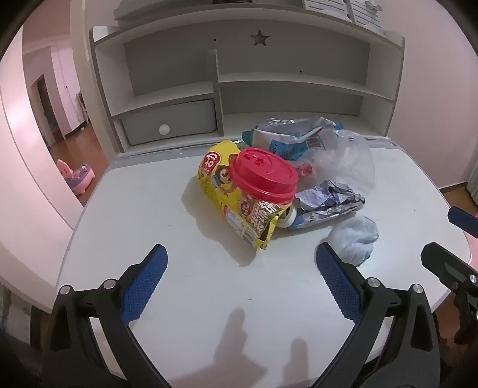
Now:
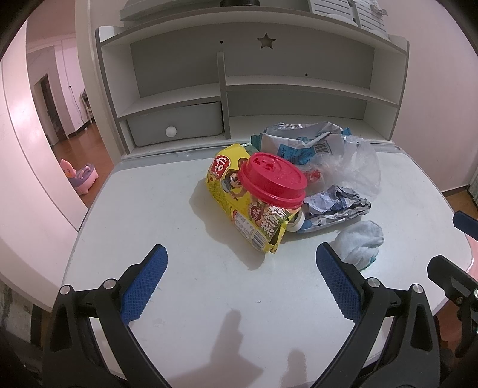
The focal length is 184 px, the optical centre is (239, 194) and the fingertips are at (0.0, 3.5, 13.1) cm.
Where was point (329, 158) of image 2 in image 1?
[322, 153]
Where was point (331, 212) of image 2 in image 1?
[323, 208]
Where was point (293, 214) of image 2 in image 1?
[284, 209]
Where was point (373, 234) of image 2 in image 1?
[368, 229]
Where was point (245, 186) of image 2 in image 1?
[235, 181]
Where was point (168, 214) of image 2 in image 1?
[161, 211]
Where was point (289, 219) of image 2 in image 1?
[279, 214]
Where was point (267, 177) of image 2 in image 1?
[256, 172]
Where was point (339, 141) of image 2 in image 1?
[332, 135]
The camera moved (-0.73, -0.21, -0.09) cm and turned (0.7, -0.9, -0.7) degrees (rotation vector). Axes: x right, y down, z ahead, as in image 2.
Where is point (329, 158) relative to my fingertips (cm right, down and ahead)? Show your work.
Match in image 1: (322, 153)
Lens distortion: too large to triangulate
Estimated depth ≈ 22.1 cm
Right of the camera ≈ 12.0 cm
Down from the camera ≈ -4.8 cm
From the fingertips = (right, down, depth) - fingertips = (12.0, -4.8, 22.1) - (0.0, 3.5, 13.1) = (12.0, -8.3, 9.0) cm
Would the fingertips close on that exact spot? no
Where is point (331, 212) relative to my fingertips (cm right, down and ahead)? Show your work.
Match in image 1: (323, 208)
Lens distortion: small
Corrected for the turn = (323, 208) rotated by (-0.7, 0.9, 0.7) degrees = (326, 211)
Parallax in x = 326 - 331 = -5 px, too small to triangulate
Estimated depth ≈ 20.6 cm
Right of the camera ≈ 11.3 cm
Down from the camera ≈ 2.2 cm
From the fingertips = (right, down, depth) - fingertips = (11.3, 2.2, 20.6) - (0.0, 3.5, 13.1) = (11.3, -1.3, 7.5) cm
Would the fingertips close on that exact spot? no
